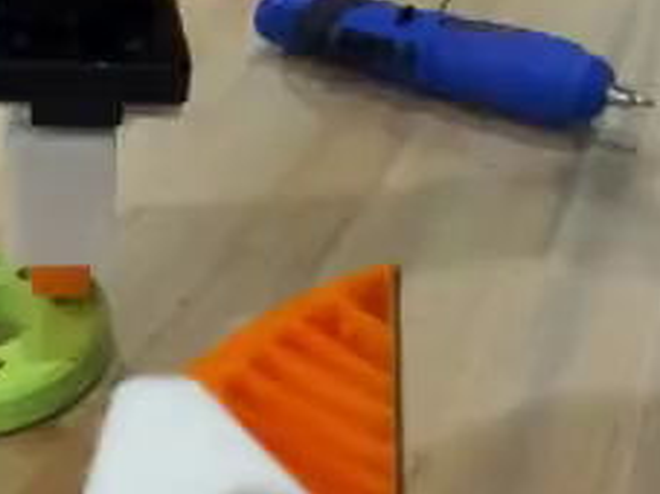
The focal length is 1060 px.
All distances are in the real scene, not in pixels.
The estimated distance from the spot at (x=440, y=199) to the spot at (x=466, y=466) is 16.9cm.
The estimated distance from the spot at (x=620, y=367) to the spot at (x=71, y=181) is 22.1cm.
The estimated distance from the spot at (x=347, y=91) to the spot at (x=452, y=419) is 25.4cm.
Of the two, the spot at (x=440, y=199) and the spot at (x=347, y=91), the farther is the spot at (x=347, y=91).
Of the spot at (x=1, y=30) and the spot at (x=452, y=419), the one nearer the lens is the spot at (x=1, y=30).
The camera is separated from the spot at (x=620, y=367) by 41.3cm.
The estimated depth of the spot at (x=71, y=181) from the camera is 33.6cm.
